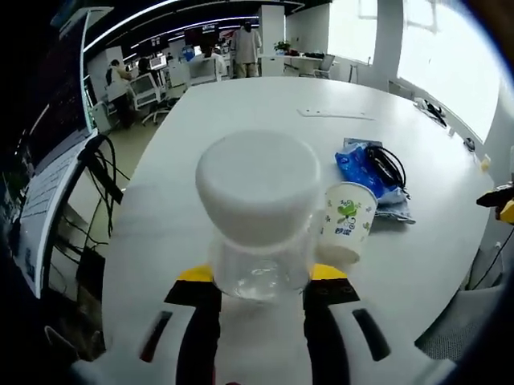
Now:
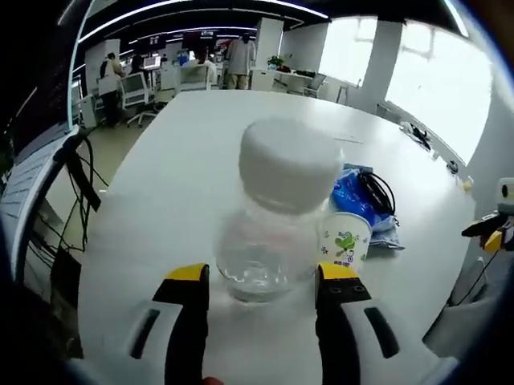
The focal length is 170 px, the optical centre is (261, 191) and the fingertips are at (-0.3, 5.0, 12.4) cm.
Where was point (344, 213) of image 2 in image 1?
[347, 183]
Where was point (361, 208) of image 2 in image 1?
[369, 181]
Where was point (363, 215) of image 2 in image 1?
[368, 186]
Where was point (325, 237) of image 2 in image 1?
[329, 206]
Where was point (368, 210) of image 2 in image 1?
[376, 183]
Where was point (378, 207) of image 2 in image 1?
[388, 180]
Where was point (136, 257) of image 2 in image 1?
[157, 248]
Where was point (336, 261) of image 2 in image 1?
[337, 229]
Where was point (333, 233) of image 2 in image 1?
[336, 201]
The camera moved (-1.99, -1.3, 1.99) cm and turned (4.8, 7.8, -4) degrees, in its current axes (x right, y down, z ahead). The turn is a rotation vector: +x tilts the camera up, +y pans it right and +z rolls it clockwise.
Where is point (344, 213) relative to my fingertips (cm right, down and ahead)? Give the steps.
In image 1: (347, 183)
Lens distortion: small
Corrected for the turn = (347, 183) rotated by (-4.8, -7.8, 4) degrees = (320, 202)
Disparity in x = 320 − 344 = -24 px
Pixels from centre = 320 − 261 = 59 px
Depth = (focal length × move right − pixels from centre × move ahead) ÷ disparity = (170 × (-1.99) − 59 × 1.99) ÷ (-24) = (-338.3 − 117.41) ÷ (-24) = -455.71 ÷ (-24) = 19.0 cm
Right of the camera ≈ 10.1 cm
Down from the camera ≈ 2.8 cm
Offset = (right, down, depth) − fingertips = (10.1, 2.8, 19.0) − (-0.3, 5.0, 12.4) = (10.4, -2.2, 6.6) cm
Would the fingertips close on that exact spot? no
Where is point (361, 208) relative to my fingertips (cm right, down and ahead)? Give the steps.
In image 1: (369, 181)
Lens distortion: too large to triangulate
Estimated depth ≈ 24.9 cm
Right of the camera ≈ 16.6 cm
Down from the camera ≈ 2.9 cm
Offset = (right, down, depth) − fingertips = (16.6, 2.9, 24.9) − (-0.3, 5.0, 12.4) = (16.9, -2.1, 12.5) cm
Would the fingertips close on that exact spot? no
